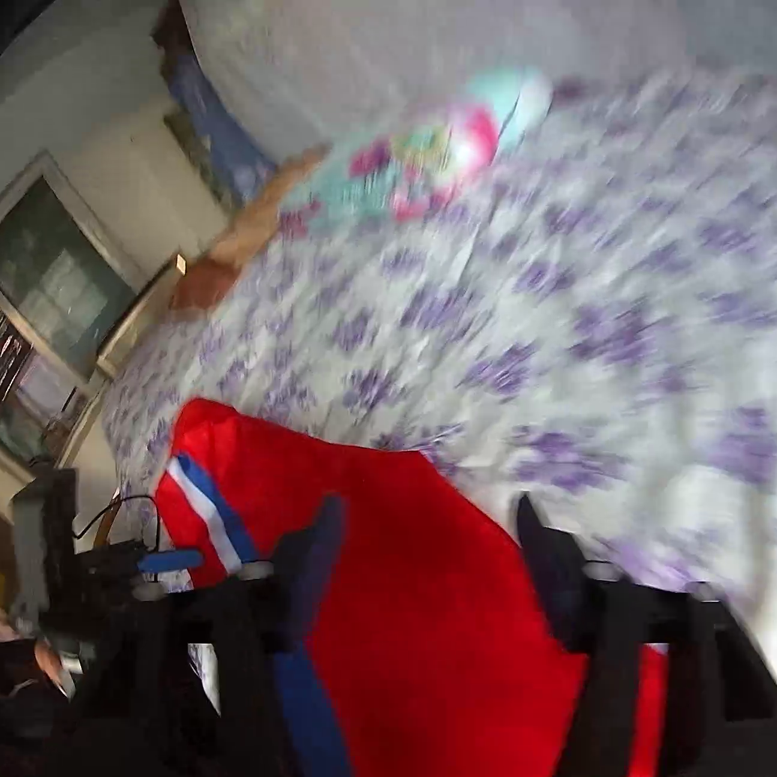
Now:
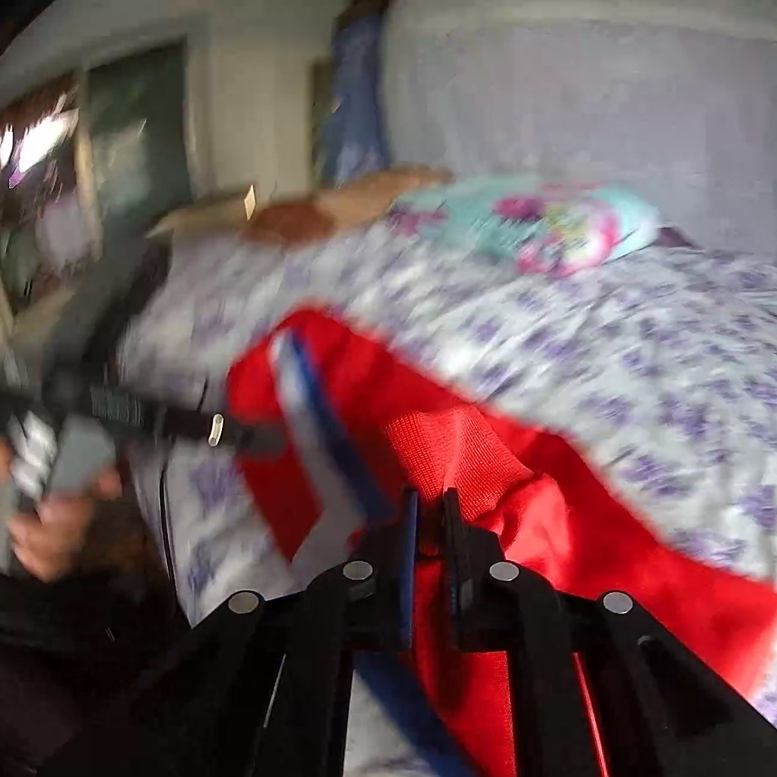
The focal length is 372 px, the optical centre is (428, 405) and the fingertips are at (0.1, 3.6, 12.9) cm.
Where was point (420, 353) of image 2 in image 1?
[293, 396]
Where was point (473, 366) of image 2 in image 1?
[346, 383]
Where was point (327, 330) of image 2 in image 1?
[207, 420]
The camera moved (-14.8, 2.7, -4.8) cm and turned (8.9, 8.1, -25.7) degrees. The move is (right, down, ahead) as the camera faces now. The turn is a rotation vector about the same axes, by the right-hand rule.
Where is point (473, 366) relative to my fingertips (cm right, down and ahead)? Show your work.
Match in image 1: (346, 383)
Lens distortion: small
Without the rotation = (346, 383) rotated by (-8.9, -8.1, 25.7) degrees = (297, 393)
Parallax in x = 297 - 473 = -176 px
Pixels from centre = 297 - 428 = -131 px
Depth = (focal length × move right - pixels from centre × move ahead) / parallax = (372 × (-14.8) - (-131) × (-4.8)) / (-176) = (-5505.6 - 628.8) / (-176) = -6134.4 / (-176) = 34.9 cm
Right of the camera = (x - centre x) × depth / focal length = (473 - 428) × 34.9 / 372 = 4.2 cm
Down from the camera = (y - centre y) × depth / focal length = (366 - 405) × 34.9 / 372 = -3.7 cm
From the fingertips = (right, down, depth) - fingertips = (4.2, -3.7, 34.9) - (0.1, 3.6, 12.9) = (4.1, -7.3, 22.0) cm
Between the fingers? no
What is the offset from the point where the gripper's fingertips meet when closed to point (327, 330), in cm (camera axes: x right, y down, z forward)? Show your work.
Match in image 1: (207, 420)
Lens distortion: too large to triangulate
Estimated depth ≈ 29.5 cm
Right of the camera ≈ -8.4 cm
Down from the camera ≈ -6.3 cm
From the fingertips = (right, down, depth) - fingertips = (-8.4, -6.3, 29.5) - (0.1, 3.6, 12.9) = (-8.5, -9.9, 16.6) cm
Between the fingers? no
